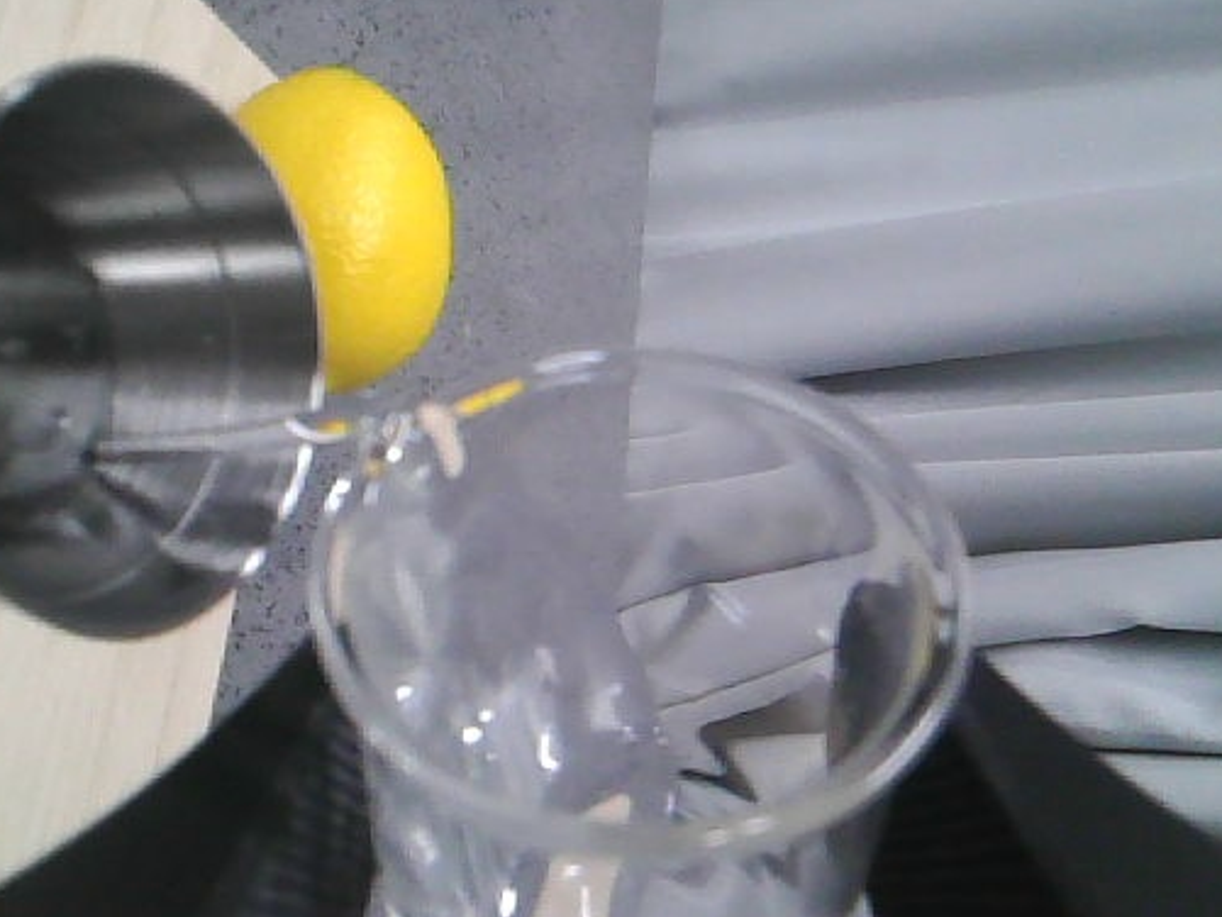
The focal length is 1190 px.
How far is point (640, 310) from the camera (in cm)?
70.2
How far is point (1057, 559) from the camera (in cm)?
55.9
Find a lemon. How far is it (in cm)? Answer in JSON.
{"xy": [364, 230], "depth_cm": 28.3}
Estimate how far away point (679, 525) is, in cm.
11.2
